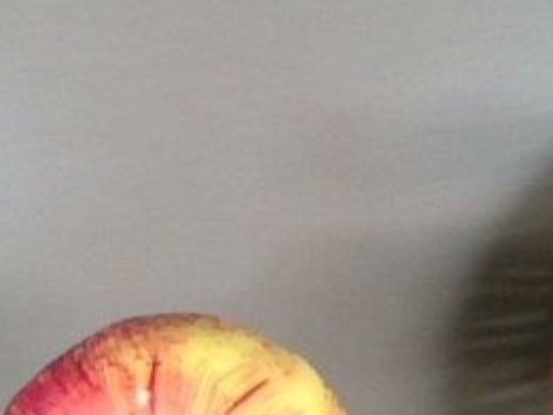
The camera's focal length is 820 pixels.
Input: Give me the depth of the spot at <452, 161>. Give it in m. No need to be exact. Reply in plain English.
Output: 0.38 metres or so.
Input: Which is nearer to the camera, would you say: the spot at <18, 58> or the spot at <238, 390>? Reply in plain English.
Output: The spot at <238, 390> is in front.
Input: Given 0.5 metres, is the spot at <505, 208> nearer the camera than that?
Output: Yes
Input: Ranking the spot at <240, 397> and the spot at <384, 269> by distance from the camera, which comes out farther? Reply in plain English.
Output: The spot at <384, 269> is further.
Input: Less than 0.5 metres between the lens and the spot at <376, 115>?
Output: Yes
Input: I want to know how far the spot at <452, 161> is from the spot at <238, 390>. Give it in m. No need to be exact. Reply in plain English.
Output: They're about 0.26 metres apart.
